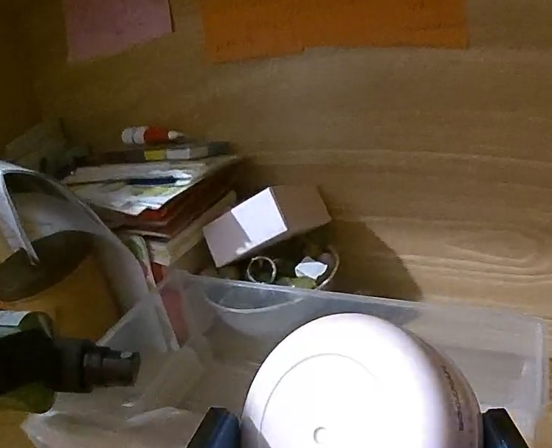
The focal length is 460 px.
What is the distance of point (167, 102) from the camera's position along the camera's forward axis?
40.5cm

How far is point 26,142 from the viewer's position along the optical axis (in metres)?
0.44

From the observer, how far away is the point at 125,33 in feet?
1.29

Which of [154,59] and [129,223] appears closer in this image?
[129,223]

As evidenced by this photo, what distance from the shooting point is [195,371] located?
337mm

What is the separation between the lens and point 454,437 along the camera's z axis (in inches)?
3.07

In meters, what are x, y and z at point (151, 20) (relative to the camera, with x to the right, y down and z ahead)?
(-0.117, -0.186, 0.374)

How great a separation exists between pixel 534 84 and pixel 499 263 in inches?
5.59

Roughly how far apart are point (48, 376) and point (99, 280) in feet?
0.65

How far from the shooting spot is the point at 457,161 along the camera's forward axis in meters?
0.31

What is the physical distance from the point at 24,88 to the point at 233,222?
0.35 metres

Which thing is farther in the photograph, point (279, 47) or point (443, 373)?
point (279, 47)

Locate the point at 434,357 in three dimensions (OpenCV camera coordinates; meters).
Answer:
(0.034, 0.029, 0.091)

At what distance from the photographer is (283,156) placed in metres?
0.38

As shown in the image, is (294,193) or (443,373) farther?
(294,193)

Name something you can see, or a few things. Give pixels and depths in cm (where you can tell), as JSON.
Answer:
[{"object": "round white jar", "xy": [361, 435], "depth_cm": 8.5}, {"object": "clear plastic bin", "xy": [509, 331]}]

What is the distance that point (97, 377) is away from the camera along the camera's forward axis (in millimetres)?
156

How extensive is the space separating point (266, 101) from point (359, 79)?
0.08 metres
